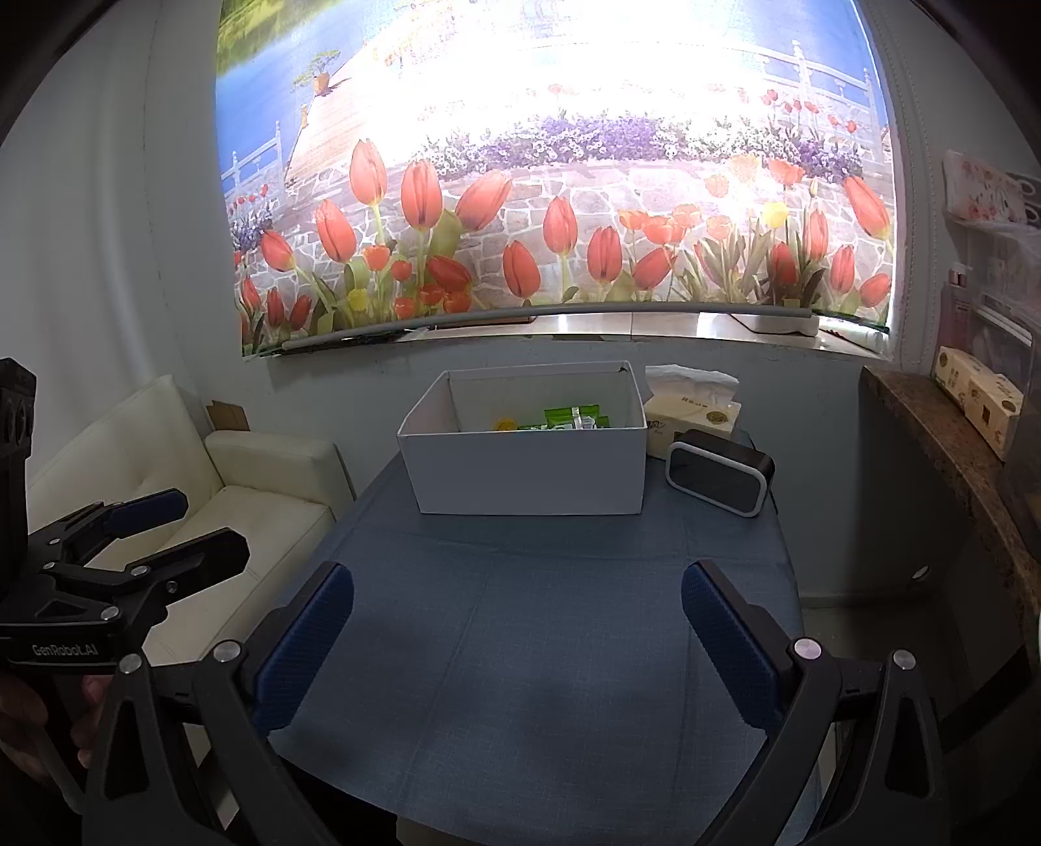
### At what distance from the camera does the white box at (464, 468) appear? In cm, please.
Roughly 46.0 cm.

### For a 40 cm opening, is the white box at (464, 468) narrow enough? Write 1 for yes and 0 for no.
1

